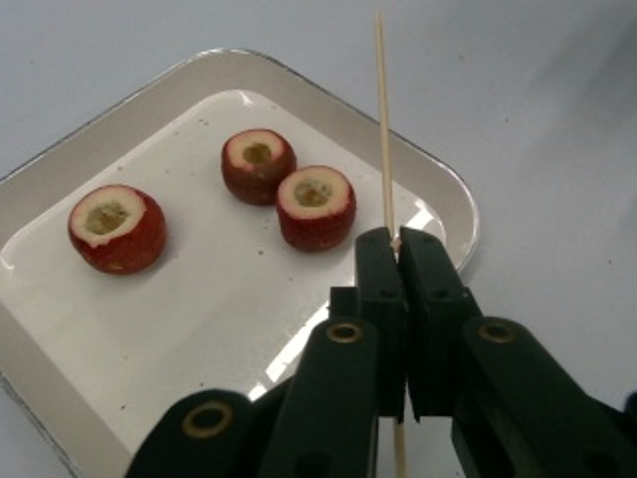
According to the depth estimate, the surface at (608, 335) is 14.6 cm from the camera.
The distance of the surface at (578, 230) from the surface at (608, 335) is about 4.4 cm.
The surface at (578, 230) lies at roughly 16.7 cm from the camera.
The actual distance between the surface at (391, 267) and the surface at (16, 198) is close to 15.7 cm.
